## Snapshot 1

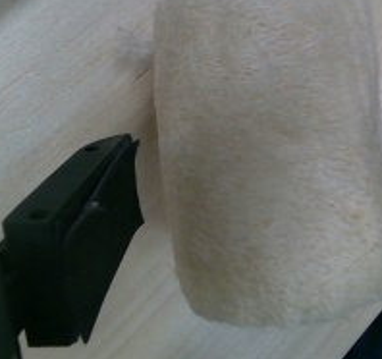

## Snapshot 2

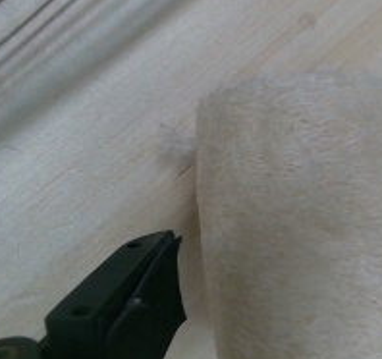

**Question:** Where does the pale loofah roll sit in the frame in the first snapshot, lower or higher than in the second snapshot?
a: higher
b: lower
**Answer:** a: higher

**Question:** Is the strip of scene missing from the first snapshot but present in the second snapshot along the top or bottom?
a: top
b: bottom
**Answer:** a: top

